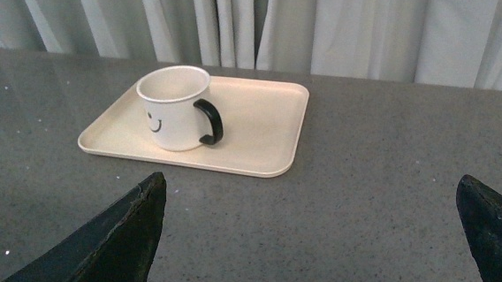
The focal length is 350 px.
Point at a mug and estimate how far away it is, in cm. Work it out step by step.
Location: (173, 92)
Opposite edges: (169, 67), (190, 148)
Size in pixels = sqrt((190 - 169)**2 + (148 - 67)**2) = 84 px
Real size ~ 12.2 cm
Depth = focal length * real size / size in pixels = 350 * 12.2 / 84 = 50.8 cm
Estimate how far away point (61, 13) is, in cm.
74.7
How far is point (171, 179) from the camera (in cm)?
43.8
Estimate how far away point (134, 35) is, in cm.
74.5
